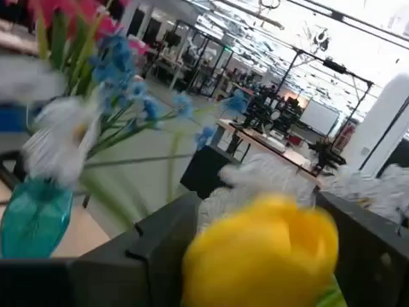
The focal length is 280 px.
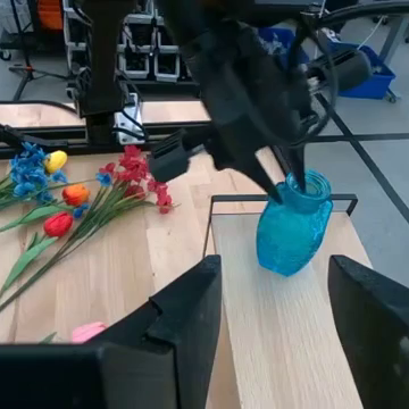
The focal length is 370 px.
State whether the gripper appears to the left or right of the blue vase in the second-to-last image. right
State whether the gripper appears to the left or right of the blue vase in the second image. left
